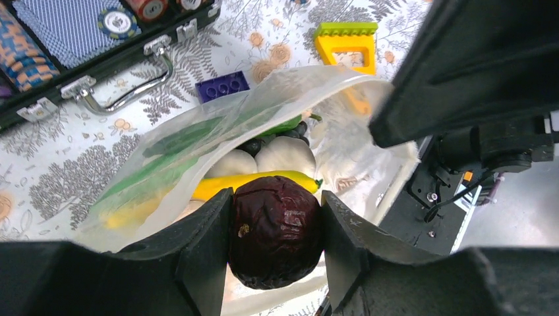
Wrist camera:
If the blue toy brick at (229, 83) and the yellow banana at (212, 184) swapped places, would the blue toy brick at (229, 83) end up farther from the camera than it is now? no
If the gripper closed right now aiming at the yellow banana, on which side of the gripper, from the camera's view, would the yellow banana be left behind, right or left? left
